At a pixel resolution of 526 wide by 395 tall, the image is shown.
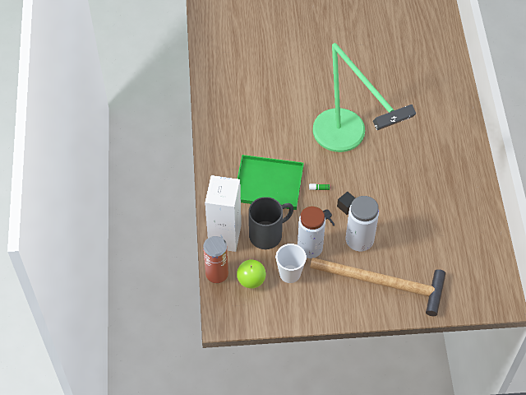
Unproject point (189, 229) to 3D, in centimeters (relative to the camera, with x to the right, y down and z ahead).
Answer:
(-24.9, 10.7, 363.9)

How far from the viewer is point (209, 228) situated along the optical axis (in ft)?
8.104

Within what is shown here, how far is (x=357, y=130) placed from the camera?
2713 mm

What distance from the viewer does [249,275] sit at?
2.445 m

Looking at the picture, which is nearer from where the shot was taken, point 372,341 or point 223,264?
point 223,264

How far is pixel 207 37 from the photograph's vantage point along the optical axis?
2901mm

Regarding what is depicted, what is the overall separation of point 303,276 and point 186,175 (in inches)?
52.19

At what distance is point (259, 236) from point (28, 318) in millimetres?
1248

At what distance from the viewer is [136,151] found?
3812 millimetres

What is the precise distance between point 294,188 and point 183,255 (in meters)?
1.029

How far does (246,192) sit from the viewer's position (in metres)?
2.629

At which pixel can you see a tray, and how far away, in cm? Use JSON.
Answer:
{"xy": [269, 179], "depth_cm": 265.0}

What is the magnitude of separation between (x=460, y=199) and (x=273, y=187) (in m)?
0.459

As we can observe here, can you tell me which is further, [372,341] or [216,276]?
[372,341]

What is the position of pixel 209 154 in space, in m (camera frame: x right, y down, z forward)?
(-0.135, -0.108, 2.695)

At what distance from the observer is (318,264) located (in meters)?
2.499

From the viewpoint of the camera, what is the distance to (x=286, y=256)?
249.1 centimetres
